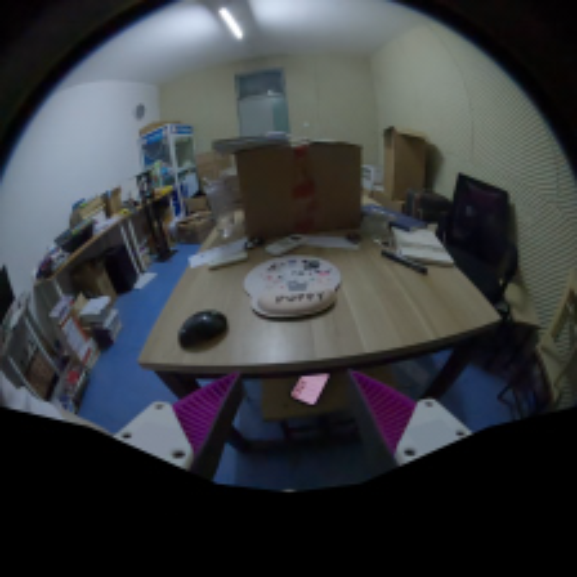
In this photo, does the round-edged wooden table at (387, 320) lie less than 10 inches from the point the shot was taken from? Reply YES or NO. NO
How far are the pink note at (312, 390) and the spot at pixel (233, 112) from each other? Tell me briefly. approx 167.8 inches
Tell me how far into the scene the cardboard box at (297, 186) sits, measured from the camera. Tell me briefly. Roughly 26.7 inches from the viewpoint.
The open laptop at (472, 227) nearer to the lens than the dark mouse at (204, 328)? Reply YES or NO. NO
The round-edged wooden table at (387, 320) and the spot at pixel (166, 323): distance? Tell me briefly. I get 18.4 inches.
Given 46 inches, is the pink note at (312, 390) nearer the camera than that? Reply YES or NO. YES
